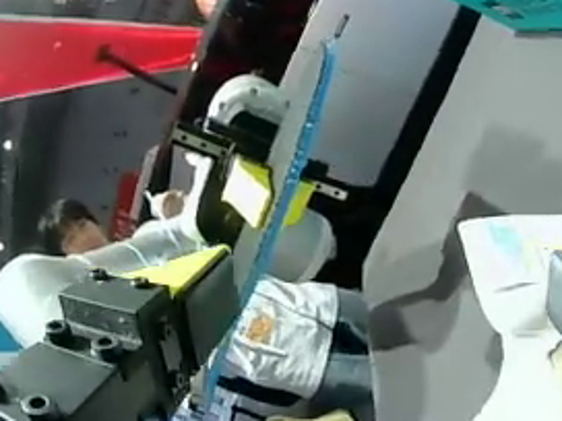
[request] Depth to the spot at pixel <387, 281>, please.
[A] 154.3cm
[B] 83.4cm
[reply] [B]
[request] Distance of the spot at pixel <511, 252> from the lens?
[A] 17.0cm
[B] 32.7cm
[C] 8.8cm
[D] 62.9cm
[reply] [A]
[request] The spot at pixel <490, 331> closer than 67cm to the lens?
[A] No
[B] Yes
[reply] [B]
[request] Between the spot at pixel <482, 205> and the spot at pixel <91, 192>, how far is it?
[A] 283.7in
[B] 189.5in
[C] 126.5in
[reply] [A]
